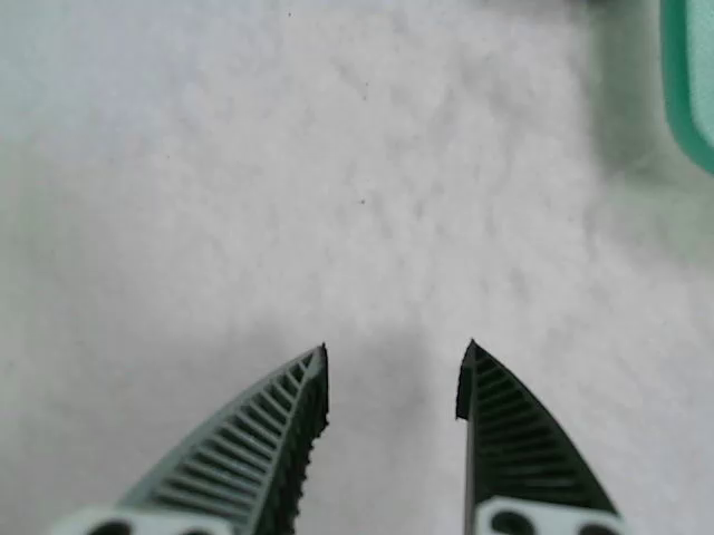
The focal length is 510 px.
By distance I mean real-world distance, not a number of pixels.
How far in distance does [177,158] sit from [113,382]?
67mm

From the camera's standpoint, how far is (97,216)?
14.9cm

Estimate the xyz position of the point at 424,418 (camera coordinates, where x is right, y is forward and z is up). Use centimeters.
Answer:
(2.1, 13.7, -4.2)

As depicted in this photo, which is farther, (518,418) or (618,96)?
(618,96)

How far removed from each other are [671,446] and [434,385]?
0.063 metres

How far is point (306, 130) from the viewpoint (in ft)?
0.485

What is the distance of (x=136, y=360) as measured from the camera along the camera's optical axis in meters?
0.144

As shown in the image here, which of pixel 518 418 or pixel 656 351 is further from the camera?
pixel 656 351

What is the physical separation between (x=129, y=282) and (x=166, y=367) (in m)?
0.027

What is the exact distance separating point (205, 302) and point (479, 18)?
11.4 cm

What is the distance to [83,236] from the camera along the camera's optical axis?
0.148 metres

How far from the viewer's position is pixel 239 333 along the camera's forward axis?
14.3 centimetres

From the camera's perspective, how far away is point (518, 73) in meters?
0.145

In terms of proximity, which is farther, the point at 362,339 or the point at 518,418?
the point at 362,339

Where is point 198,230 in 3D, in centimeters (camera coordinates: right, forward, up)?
(-4.3, 14.7, 0.9)

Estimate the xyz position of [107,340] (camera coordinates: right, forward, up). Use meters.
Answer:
(-0.068, 0.145, -0.022)

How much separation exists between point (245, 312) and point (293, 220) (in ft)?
0.097

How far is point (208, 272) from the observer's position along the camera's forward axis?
14.6 centimetres

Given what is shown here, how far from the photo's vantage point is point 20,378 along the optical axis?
14.6 centimetres

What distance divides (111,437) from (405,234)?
0.100m

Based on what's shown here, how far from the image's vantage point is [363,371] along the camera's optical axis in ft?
0.459
